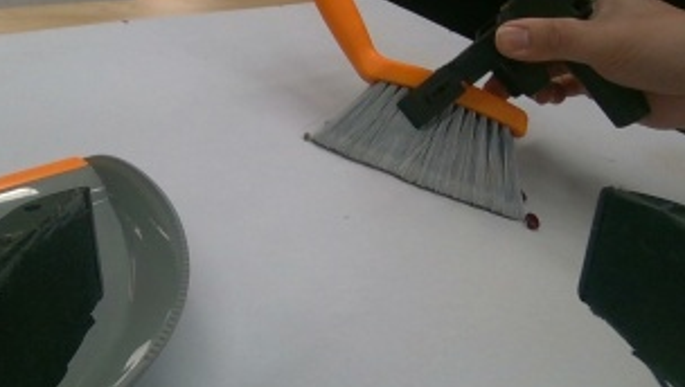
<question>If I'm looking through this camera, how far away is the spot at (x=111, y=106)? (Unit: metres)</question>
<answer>0.304 metres</answer>
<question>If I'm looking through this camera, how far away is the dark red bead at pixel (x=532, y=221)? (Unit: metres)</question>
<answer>0.328 metres</answer>
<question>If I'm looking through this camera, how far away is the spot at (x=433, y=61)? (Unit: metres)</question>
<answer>0.540 metres</answer>
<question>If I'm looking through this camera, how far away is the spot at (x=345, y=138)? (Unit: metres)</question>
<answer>0.338 metres</answer>
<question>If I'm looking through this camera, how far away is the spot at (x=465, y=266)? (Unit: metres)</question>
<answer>0.275 metres</answer>
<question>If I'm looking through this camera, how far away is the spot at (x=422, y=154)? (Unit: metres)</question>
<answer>0.335 metres</answer>
